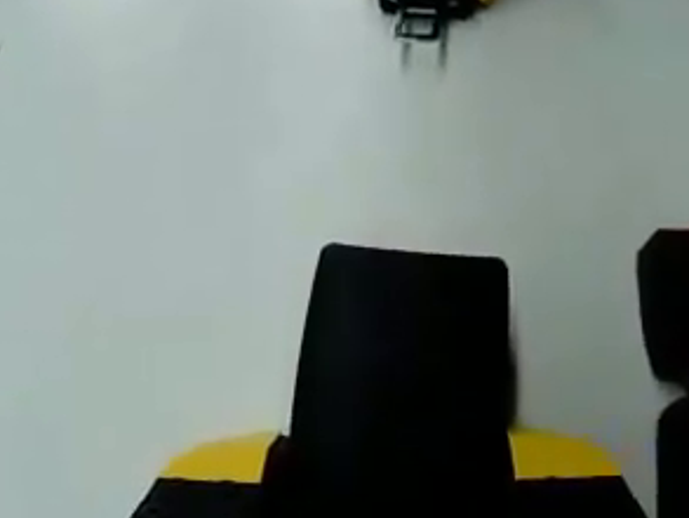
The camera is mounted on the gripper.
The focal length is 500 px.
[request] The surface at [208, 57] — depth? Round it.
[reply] It's 22 cm away.
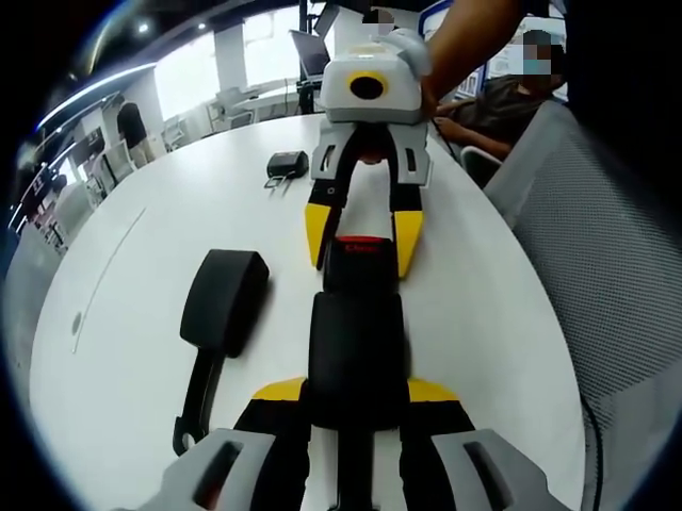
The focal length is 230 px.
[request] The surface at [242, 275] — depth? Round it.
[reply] It's 14 cm away.
